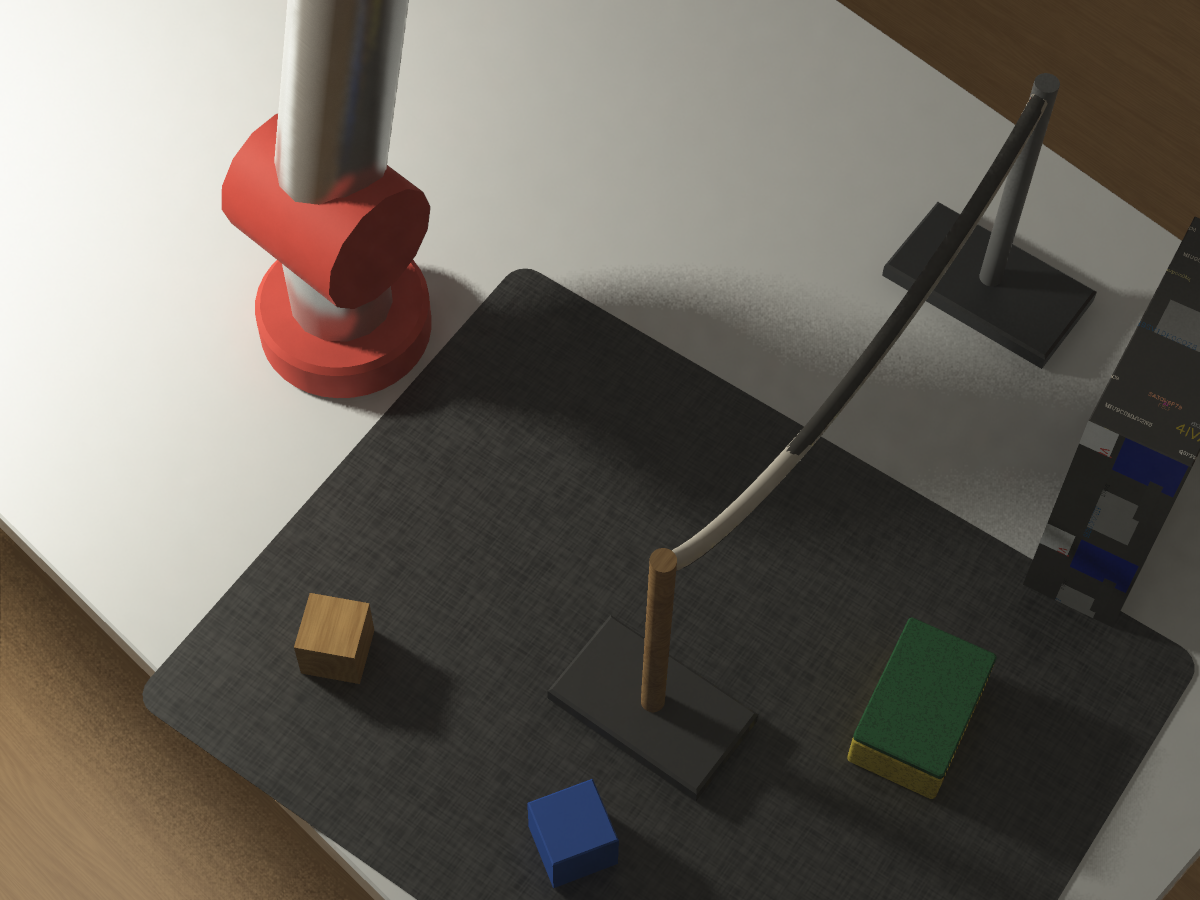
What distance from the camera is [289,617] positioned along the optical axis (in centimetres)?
130.9

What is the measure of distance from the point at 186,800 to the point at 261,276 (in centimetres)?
67.0

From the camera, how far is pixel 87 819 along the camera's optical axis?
1916 millimetres

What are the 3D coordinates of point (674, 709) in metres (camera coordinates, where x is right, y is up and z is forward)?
(0.045, -0.156, 1.264)

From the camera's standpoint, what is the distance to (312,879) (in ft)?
6.199

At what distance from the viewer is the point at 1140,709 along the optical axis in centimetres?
128.3

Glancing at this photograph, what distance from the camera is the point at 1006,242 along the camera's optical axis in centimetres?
138.1

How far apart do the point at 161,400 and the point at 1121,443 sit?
2.044 feet

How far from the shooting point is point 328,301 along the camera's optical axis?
133.5 centimetres

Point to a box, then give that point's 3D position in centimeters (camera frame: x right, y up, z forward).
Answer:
[1130, 454], at (29.2, -0.2, 115.9)

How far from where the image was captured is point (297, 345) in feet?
4.501

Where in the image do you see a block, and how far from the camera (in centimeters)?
[334,638], 126.1 centimeters

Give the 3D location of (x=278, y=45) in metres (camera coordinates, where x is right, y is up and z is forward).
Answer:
(-0.237, 0.298, 1.548)

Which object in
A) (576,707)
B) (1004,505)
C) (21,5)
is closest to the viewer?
(576,707)

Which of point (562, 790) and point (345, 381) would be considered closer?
point (562, 790)

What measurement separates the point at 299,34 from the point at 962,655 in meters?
0.530

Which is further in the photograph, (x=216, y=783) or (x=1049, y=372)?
(x=216, y=783)

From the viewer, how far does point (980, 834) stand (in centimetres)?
124.1

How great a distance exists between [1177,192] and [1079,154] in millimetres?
113
